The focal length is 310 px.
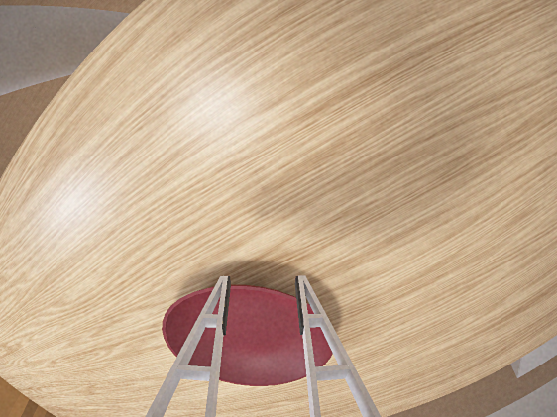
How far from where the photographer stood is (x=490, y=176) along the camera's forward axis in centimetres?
18.2

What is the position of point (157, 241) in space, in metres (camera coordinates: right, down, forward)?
(-0.090, 0.024, 0.214)

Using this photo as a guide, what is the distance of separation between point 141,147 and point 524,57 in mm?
260

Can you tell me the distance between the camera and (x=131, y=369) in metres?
0.32

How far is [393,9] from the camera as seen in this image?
0.442 feet

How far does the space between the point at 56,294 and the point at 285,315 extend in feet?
0.79

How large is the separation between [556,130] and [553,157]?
23mm

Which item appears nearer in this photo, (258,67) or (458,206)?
(258,67)

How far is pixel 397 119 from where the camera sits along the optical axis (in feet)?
0.55

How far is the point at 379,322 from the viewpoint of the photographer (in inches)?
10.03

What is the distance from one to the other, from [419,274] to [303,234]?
0.345ft

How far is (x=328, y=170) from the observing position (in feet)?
0.60

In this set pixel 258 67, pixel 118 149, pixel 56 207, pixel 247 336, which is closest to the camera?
pixel 258 67

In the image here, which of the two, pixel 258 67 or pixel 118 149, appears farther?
pixel 118 149

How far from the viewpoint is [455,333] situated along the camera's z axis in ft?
0.88

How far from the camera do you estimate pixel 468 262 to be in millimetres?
220

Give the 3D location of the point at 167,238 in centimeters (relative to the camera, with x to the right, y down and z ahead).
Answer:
(-8.1, 2.2, 21.2)
